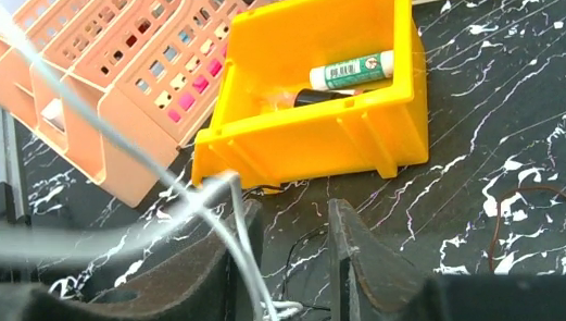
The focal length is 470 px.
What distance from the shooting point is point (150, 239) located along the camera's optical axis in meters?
0.394

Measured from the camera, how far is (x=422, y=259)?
0.272m

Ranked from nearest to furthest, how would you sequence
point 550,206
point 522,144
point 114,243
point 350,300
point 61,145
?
point 350,300 → point 550,206 → point 522,144 → point 114,243 → point 61,145

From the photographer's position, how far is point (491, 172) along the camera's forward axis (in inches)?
10.99

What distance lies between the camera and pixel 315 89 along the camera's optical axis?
375 millimetres

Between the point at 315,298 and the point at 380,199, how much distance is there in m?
0.076

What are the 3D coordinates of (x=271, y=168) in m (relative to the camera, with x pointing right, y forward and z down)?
(-0.008, 0.329, 0.005)

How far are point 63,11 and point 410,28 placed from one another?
444mm

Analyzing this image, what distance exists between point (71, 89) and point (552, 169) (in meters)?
0.390

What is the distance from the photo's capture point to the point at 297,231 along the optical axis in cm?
32.6

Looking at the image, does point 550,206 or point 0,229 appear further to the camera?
point 0,229

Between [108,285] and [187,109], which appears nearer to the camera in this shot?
[108,285]

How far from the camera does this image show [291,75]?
0.397m

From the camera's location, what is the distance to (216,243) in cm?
10.5

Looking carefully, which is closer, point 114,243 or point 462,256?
point 462,256

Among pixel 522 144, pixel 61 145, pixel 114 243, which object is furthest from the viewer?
pixel 61 145

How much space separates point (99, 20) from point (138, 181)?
20.4cm

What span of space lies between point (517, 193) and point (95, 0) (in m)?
0.444

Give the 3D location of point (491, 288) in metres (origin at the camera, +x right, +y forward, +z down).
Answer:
(0.015, 0.033, 0.009)

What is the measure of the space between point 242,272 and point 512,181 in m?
0.218

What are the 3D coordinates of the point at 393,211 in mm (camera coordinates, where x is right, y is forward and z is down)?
(71, 298, 33)

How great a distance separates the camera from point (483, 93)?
0.313 m

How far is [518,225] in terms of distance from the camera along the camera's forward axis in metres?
0.255
